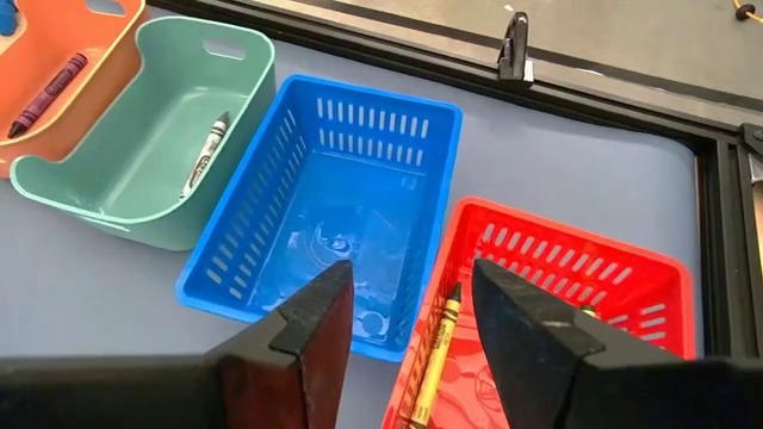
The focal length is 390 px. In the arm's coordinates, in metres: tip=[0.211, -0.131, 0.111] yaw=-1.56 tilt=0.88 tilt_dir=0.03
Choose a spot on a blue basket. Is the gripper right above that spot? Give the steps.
Blue basket: pixel (328, 204)
Where the gripper would land: (409, 332)
Gap right in the picture ≈ -0.049 m
Gap up in the picture ≈ 0.097 m
Picture right, in the arm's axes = (cos(yaw), sin(yaw)) = (cos(-1.56), sin(-1.56)) = (0.011, -1.000)
Picture up, in the arm's axes = (-sin(yaw), cos(yaw)) = (1.000, 0.011)
Move = gap right × picture right + gap up × picture up = -0.049 × (0.011, -1.000) + 0.097 × (1.000, 0.011) = (0.096, 0.050) m
New position = tip + move = (0.211, -0.131) + (0.096, 0.050) = (0.307, -0.081) m
Length of the move = √(0.096² + 0.050²) = 0.108 m
Lined up (within 0.02 m)? 0.108 ≥ 0.02, so no
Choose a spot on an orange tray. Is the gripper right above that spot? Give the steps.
Orange tray: pixel (49, 48)
Where the gripper would land: (409, 332)
Gap right in the picture ≈ -0.276 m
Gap up in the picture ≈ 0.226 m
Picture right, in the arm's axes = (cos(yaw), sin(yaw)) = (cos(-1.56), sin(-1.56)) = (0.011, -1.000)
Picture up, in the arm's axes = (-sin(yaw), cos(yaw)) = (1.000, 0.011)
Move = gap right × picture right + gap up × picture up = -0.276 × (0.011, -1.000) + 0.226 × (1.000, 0.011) = (0.223, 0.278) m
New position = tip + move = (0.211, -0.131) + (0.223, 0.278) = (0.434, 0.147) m
Length of the move = √(0.223² + 0.278²) = 0.356 m
Lined up (within 0.02 m)? 0.356 ≥ 0.02, so no
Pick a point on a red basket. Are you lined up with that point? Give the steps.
Red basket: pixel (572, 286)
Where the gripper would land: (409, 332)
Gap right in the picture ≈ 0.094 m
Gap up in the picture ≈ 0.033 m
Picture right, in the arm's axes = (cos(yaw), sin(yaw)) = (cos(-1.56), sin(-1.56)) = (0.011, -1.000)
Picture up, in the arm's axes = (-sin(yaw), cos(yaw)) = (1.000, 0.011)
Move = gap right × picture right + gap up × picture up = 0.094 × (0.011, -1.000) + 0.033 × (1.000, 0.011) = (0.034, -0.094) m
New position = tip + move = (0.211, -0.131) + (0.034, -0.094) = (0.245, -0.225) m
Length of the move = √(0.034² + (-0.094)²) = 0.100 m
Lined up (within 0.02 m)? 0.100 ≥ 0.02, so no
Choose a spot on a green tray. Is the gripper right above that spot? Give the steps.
Green tray: pixel (156, 131)
Where the gripper would land: (409, 332)
Gap right in the picture ≈ -0.178 m
Gap up in the picture ≈ 0.154 m
Picture right, in the arm's axes = (cos(yaw), sin(yaw)) = (cos(-1.56), sin(-1.56)) = (0.011, -1.000)
Picture up, in the arm's axes = (-sin(yaw), cos(yaw)) = (1.000, 0.011)
Move = gap right × picture right + gap up × picture up = -0.178 × (0.011, -1.000) + 0.154 × (1.000, 0.011) = (0.152, 0.180) m
New position = tip + move = (0.211, -0.131) + (0.152, 0.180) = (0.363, 0.049) m
Length of the move = √(0.152² + 0.180²) = 0.236 m
Lined up (within 0.02 m)? 0.236 ≥ 0.02, so no
